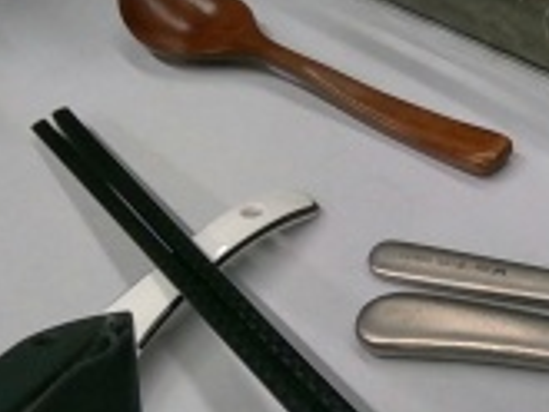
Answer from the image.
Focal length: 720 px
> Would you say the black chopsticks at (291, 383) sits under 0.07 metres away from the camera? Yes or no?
no
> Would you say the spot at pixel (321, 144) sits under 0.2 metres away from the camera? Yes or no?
no
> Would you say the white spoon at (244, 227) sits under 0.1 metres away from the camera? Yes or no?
no
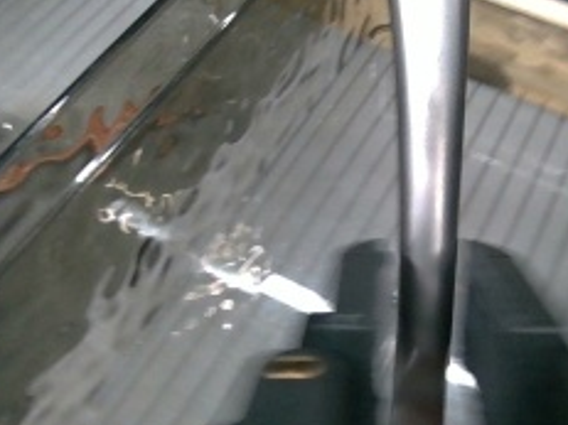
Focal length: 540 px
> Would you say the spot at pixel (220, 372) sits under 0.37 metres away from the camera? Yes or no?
yes
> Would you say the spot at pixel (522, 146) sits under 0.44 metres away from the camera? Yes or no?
yes
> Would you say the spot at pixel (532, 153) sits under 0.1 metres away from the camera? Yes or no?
no
